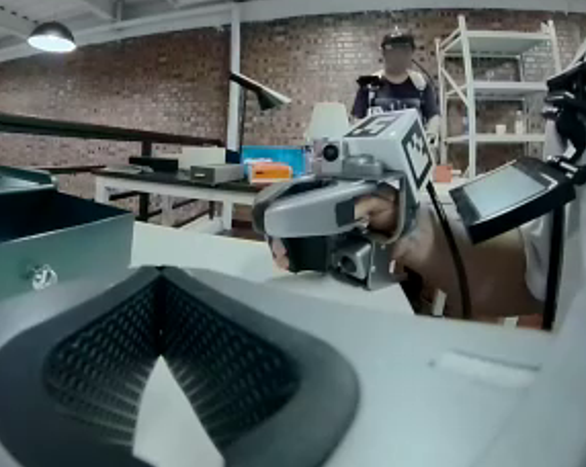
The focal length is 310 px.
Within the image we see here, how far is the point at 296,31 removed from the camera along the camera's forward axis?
2990 millimetres

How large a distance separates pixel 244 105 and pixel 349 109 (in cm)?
110.6

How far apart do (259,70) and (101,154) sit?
2.448 meters

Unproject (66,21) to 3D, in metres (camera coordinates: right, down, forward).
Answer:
(-3.183, -3.009, 2.928)

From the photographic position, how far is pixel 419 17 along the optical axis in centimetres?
299.5

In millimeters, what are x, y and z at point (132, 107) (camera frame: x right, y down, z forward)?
(-1931, -1496, 3248)

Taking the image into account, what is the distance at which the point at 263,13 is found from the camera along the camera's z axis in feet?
9.483

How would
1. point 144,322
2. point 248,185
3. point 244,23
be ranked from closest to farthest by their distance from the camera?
1. point 144,322
2. point 248,185
3. point 244,23

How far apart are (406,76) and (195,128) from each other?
246.9 centimetres

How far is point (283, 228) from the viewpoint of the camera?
9.74 inches

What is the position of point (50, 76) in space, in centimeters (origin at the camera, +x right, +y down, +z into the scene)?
(-345.5, -212.6, 313.0)

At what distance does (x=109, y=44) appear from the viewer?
3045 mm

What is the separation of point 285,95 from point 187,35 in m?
1.438

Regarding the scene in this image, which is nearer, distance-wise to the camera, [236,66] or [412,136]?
[412,136]

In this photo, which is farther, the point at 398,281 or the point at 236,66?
the point at 236,66

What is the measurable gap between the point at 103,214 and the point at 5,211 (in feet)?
0.364

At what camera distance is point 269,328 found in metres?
0.084

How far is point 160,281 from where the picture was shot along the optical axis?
10.4 centimetres

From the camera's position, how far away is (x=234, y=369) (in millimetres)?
90

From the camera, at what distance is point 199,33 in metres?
3.020

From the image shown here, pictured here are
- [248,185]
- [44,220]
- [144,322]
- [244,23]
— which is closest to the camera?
[144,322]

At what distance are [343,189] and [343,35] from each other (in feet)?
11.287
